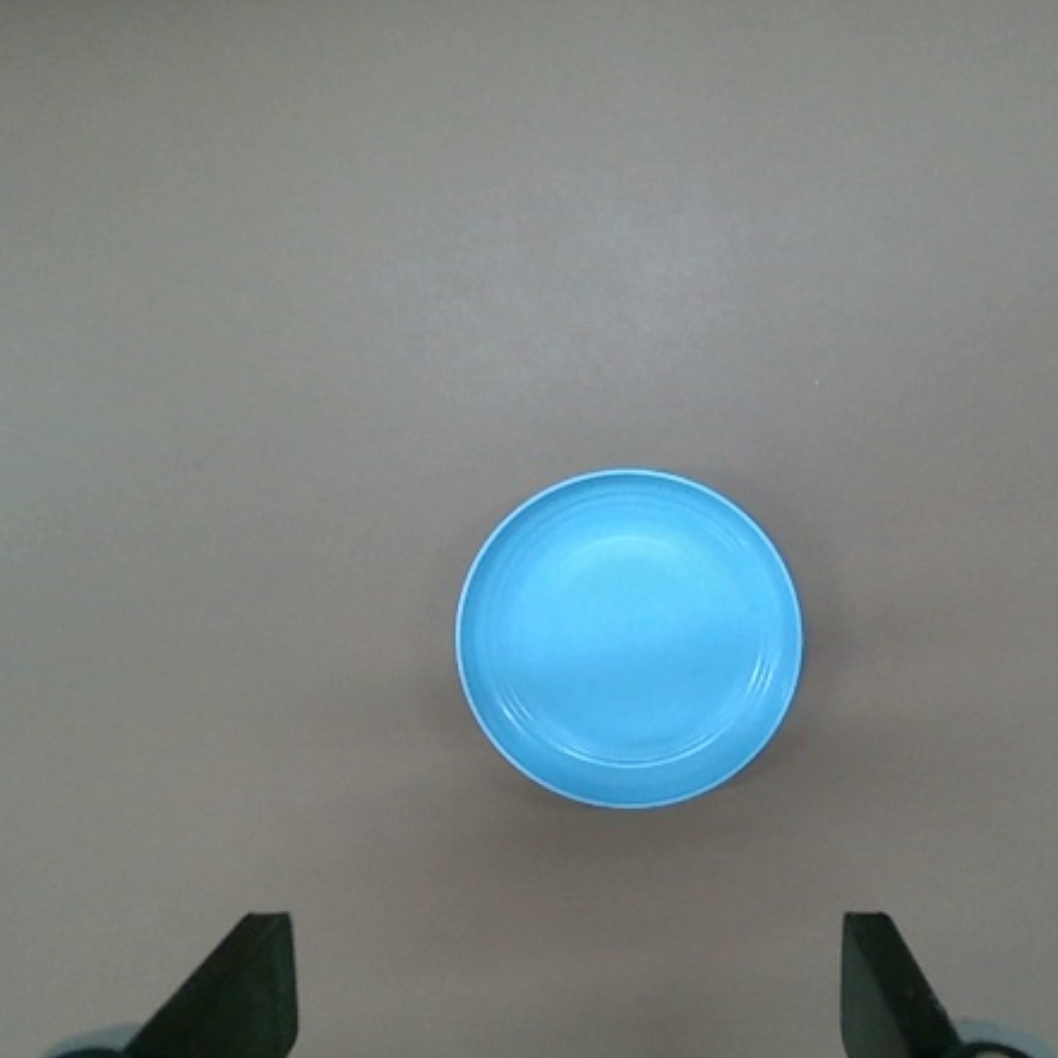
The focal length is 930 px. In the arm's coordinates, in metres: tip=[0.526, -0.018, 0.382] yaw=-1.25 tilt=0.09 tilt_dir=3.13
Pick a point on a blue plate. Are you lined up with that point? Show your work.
Blue plate: pixel (629, 620)
Going straight down, the gripper lands at: (631, 570)
Error right in the image: about -0.001 m
Error up in the image: about -0.029 m
Image right, in the arm's axes = (cos(yaw), sin(yaw)) = (cos(-1.25), sin(-1.25)) = (0.315, -0.949)
Image up, in the arm's axes = (-sin(yaw), cos(yaw)) = (0.949, 0.315)
Move = error right * image right + error up * image up = -0.001 * (0.315, -0.949) + (-0.029) * (0.949, 0.315) = (-0.028, -0.008) m
Target = tip + move = (0.526, -0.018) + (-0.028, -0.008) = (0.498, -0.026) m
Distance to move = sqrt((-0.028)^2 + (-0.008)^2) = 0.029 m
Lined up (within 0.02 m)? 0.029 >= 0.02, so no
